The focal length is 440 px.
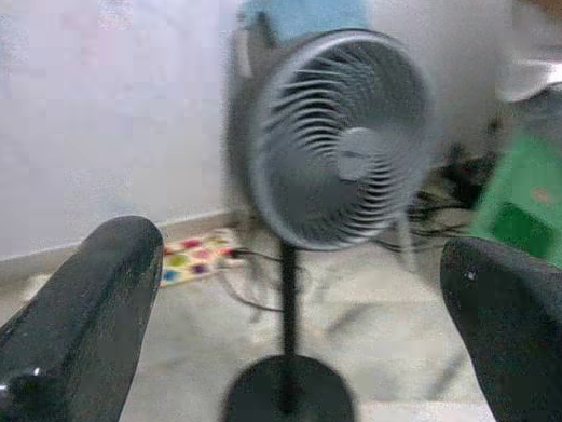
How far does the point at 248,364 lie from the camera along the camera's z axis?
1.013m

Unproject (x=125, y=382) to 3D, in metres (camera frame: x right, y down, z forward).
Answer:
(-0.029, 0.032, 0.080)

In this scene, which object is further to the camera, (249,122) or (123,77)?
(123,77)

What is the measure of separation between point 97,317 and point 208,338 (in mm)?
1060

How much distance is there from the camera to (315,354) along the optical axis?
1028 millimetres

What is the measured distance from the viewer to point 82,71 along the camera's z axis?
105.7cm

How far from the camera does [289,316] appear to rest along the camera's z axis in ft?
2.490

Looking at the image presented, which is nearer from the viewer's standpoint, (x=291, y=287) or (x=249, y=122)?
(x=249, y=122)

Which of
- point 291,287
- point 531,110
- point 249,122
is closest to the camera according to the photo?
point 249,122

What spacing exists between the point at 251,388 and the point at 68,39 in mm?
891

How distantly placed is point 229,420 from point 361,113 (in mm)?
688

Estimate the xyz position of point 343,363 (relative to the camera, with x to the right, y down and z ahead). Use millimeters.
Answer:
(144, 352, 1011)

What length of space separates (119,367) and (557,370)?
7.0 cm

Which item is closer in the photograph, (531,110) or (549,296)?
(549,296)

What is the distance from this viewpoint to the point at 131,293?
79mm

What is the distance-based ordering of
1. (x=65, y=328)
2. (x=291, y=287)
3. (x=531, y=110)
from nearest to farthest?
(x=65, y=328), (x=291, y=287), (x=531, y=110)

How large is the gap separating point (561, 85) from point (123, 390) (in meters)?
1.004

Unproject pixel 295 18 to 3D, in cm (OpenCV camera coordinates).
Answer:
(3.5, -48.2, 111.5)

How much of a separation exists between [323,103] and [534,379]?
1.410 feet

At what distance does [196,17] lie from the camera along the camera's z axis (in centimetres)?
111.3

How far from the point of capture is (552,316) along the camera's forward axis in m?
0.067

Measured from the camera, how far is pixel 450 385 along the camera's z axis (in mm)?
977

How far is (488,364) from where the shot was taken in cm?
8.3
